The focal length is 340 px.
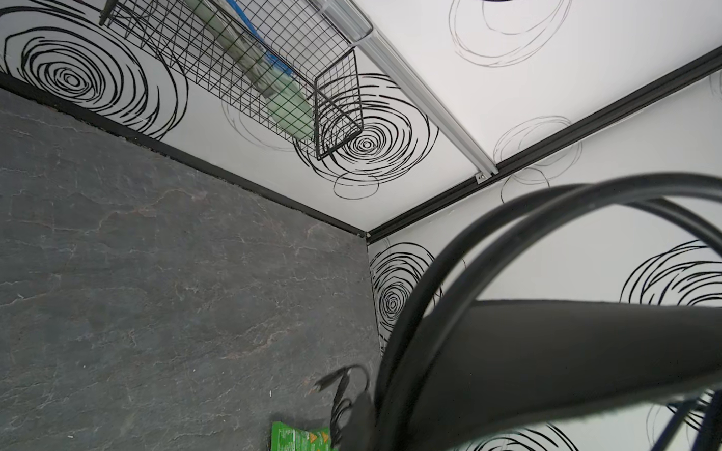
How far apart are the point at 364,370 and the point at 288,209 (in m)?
0.40

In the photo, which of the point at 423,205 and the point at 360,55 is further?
the point at 423,205

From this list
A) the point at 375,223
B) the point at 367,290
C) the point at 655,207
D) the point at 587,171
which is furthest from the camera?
the point at 375,223

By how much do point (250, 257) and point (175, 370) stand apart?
0.23m

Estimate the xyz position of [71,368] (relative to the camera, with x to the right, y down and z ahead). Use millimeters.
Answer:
(-354, 163, 454)

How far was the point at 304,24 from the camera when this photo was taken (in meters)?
0.48

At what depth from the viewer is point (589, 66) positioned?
2.019ft

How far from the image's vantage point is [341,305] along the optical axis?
2.815 feet

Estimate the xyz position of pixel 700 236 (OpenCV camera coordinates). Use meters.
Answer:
(0.107, 0.003, 0.099)

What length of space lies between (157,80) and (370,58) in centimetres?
35.3

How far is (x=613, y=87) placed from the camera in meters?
0.67

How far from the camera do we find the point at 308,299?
784 millimetres

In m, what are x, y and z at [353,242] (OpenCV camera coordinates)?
(-0.017, 0.043, 0.991)

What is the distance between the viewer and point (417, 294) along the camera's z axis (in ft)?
0.29

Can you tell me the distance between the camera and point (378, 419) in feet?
0.25

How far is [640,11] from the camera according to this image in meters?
0.52

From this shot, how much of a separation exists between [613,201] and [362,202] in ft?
2.87

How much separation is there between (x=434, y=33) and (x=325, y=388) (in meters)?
0.64

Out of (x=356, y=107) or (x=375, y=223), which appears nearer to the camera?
(x=356, y=107)

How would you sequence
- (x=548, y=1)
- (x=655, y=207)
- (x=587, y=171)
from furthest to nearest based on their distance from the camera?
(x=587, y=171)
(x=548, y=1)
(x=655, y=207)

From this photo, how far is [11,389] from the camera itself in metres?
0.41

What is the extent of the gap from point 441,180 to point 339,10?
53.1 centimetres

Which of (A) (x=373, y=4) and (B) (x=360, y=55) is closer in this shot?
(A) (x=373, y=4)
